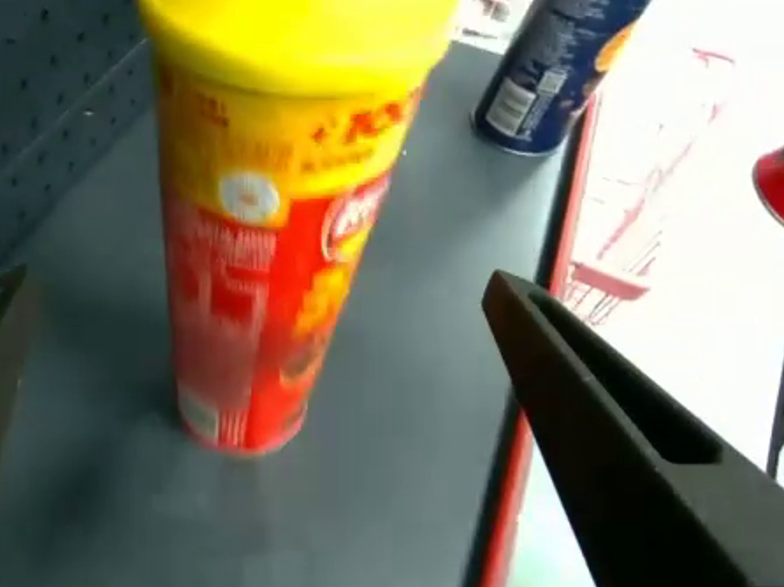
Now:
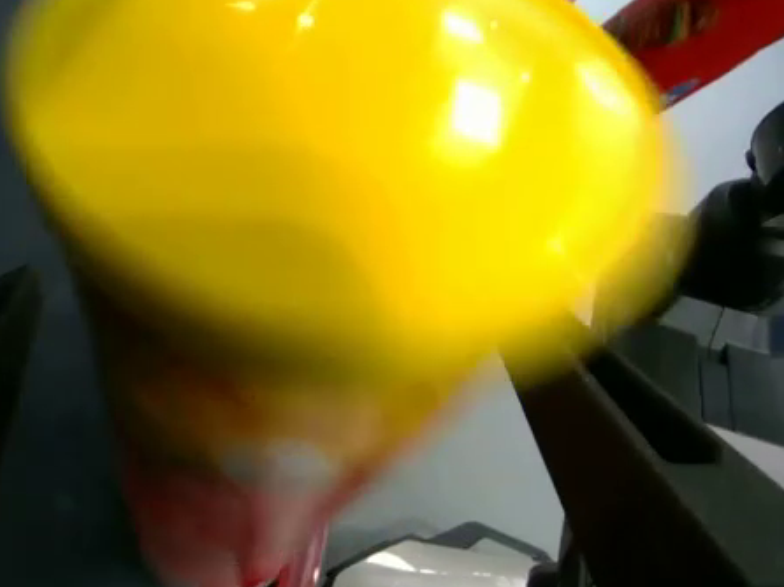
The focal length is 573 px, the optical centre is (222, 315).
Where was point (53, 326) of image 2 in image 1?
hidden
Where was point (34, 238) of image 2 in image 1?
hidden
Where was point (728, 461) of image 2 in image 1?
on the gripper
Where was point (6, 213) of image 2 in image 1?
hidden
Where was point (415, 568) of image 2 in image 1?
out of view
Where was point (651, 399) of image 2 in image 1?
on the gripper
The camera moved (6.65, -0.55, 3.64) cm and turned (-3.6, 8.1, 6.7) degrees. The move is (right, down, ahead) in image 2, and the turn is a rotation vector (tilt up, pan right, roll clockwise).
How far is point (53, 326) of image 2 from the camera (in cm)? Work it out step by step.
Match in image 1: hidden, so can't triangulate
Depth by eye ≈ 26.8 cm
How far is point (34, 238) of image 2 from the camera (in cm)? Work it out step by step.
Match in image 1: hidden, so can't triangulate
Depth by eye ≈ 29.5 cm
